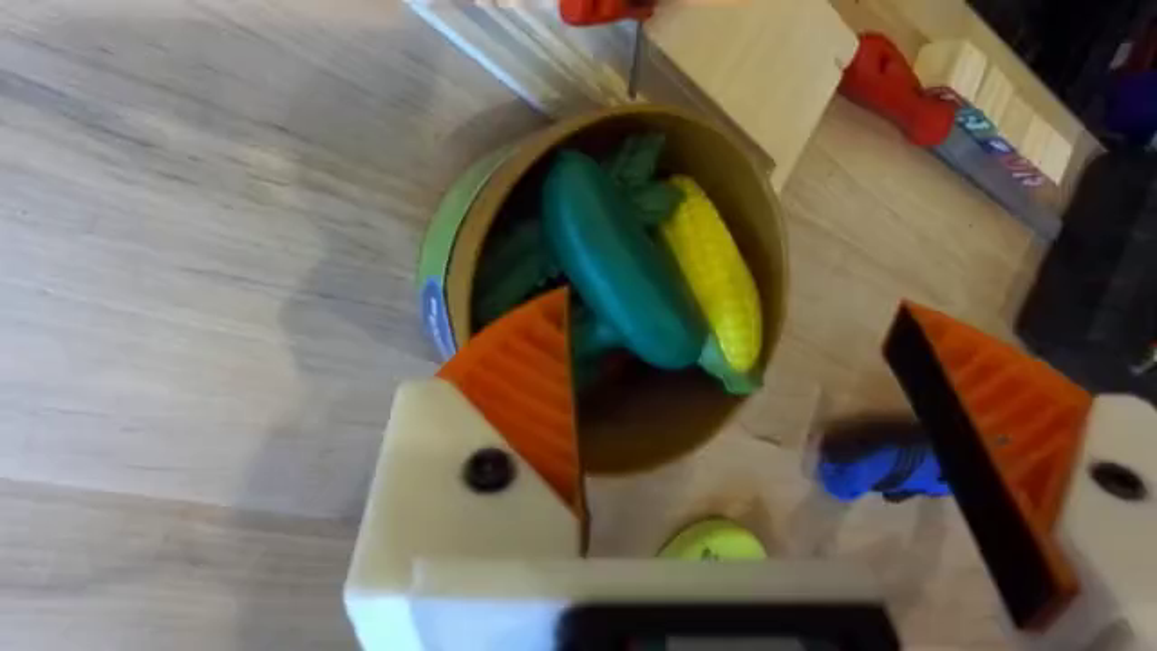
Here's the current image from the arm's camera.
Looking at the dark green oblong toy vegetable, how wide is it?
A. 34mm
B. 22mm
A
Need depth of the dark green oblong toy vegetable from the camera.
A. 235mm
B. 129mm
A
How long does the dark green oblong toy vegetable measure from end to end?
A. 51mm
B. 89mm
B
